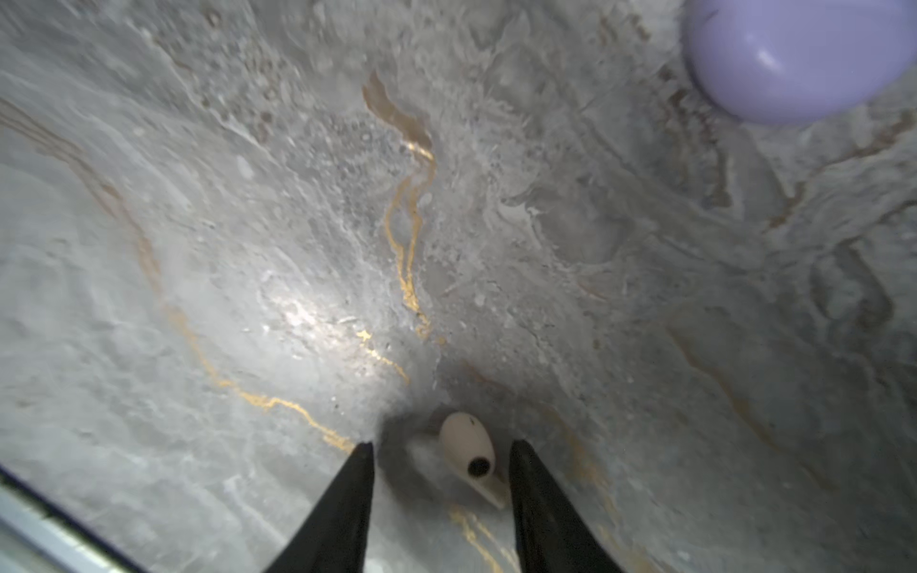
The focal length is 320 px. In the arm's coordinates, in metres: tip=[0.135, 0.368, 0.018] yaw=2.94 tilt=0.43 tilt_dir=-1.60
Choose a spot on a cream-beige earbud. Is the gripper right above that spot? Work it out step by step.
Cream-beige earbud: at (466, 449)
Going straight down, the gripper lands at: (439, 454)
Error right in the picture ~ 0.008 m
Error up in the picture ~ 0.004 m
Picture right, in the arm's axes = (cos(yaw), sin(yaw)) = (cos(2.94), sin(2.94)) = (-0.980, 0.200)
Picture up, in the arm's axes = (-sin(yaw), cos(yaw)) = (-0.200, -0.980)
Move = error right * picture right + error up * picture up = 0.008 * (-0.980, 0.200) + 0.004 * (-0.200, -0.980) = (-0.009, -0.002) m
Goal = tip + move = (0.135, 0.368) + (-0.009, -0.002) = (0.126, 0.366) m
Length of the move = sqrt((-0.009)**2 + (-0.002)**2) = 0.009 m
Lined up (within 0.02 m)? 0.009 < 0.02, so yes
